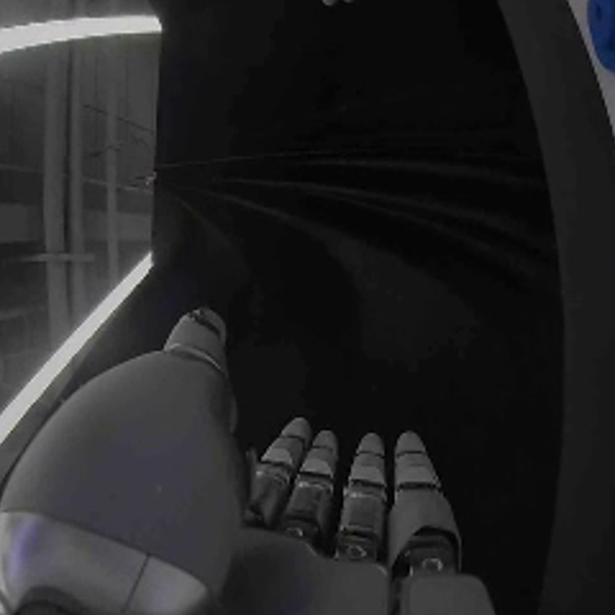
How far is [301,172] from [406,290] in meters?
0.44

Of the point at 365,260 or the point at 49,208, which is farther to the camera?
the point at 49,208

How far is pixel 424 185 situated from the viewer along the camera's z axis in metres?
0.96

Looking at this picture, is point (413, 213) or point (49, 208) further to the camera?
point (49, 208)

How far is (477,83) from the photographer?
0.90 meters

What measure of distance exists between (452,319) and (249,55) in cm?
98.6

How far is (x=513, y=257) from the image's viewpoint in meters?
0.84

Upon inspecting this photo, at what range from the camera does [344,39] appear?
1.03 metres

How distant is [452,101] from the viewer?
932mm

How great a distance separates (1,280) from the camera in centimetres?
171.4

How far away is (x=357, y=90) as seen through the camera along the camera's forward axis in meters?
1.03

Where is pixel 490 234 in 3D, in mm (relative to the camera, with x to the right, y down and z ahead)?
(482, -149, 871)

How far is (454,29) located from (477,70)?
0.388 feet

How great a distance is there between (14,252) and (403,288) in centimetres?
238.8

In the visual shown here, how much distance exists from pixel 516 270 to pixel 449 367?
26.1 centimetres

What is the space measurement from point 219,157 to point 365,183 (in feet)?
1.82

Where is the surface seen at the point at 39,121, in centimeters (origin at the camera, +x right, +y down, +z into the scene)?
(-187.8, -114.7, 192.0)

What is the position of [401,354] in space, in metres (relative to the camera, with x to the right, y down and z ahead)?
(0.236, 0.092, 0.879)

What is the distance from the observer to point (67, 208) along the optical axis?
6.917 ft

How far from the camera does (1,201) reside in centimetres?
167.2

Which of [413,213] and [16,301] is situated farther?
[16,301]
